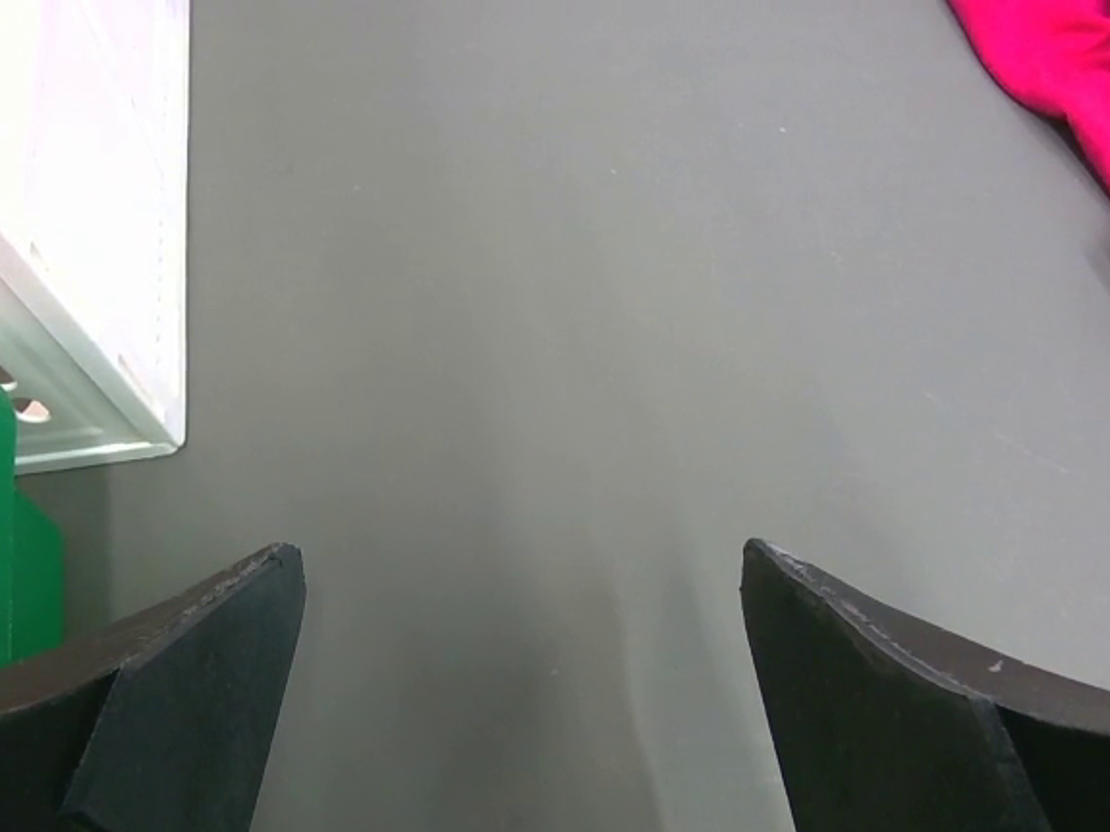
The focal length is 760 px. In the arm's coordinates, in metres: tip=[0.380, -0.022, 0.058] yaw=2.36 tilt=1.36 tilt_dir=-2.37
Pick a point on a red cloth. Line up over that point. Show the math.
Red cloth: pixel (1051, 53)
Spot straight below the gripper: (511, 622)
Gap right in the image: about 0.197 m
Gap up in the image: about 0.210 m
Image right, in the arm's axes = (cos(yaw), sin(yaw)) = (cos(2.36), sin(2.36)) = (-0.710, 0.704)
Image up, in the arm's axes = (-sin(yaw), cos(yaw)) = (-0.704, -0.710)
Move = gap right * image right + gap up * image up = 0.197 * (-0.710, 0.704) + 0.210 * (-0.704, -0.710) = (-0.288, -0.010) m
Target = tip + move = (0.380, -0.022) + (-0.288, -0.010) = (0.092, -0.032) m
Distance to move = sqrt((-0.288)^2 + (-0.010)^2) = 0.288 m
Lined up before the move (within 0.02 m)? 0.288 >= 0.02, so no
